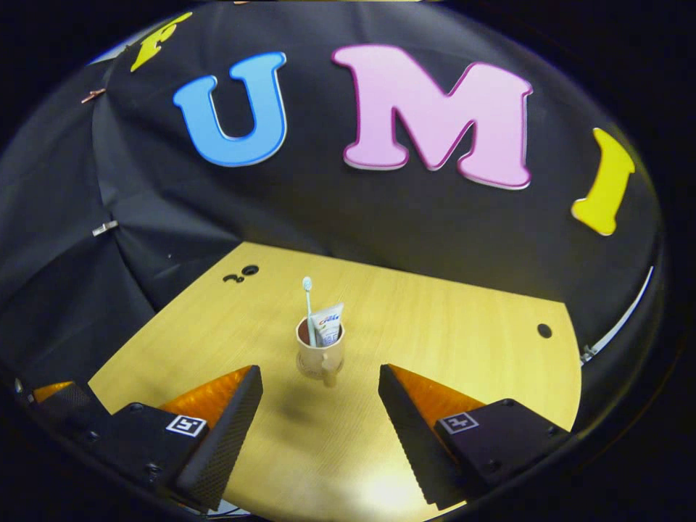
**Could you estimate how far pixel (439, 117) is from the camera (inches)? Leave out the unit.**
12.0

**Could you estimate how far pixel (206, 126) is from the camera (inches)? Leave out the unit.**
15.2

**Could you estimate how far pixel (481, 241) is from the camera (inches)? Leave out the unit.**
18.6

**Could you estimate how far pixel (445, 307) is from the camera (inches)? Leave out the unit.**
21.3

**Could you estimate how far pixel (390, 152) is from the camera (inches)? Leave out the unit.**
14.9

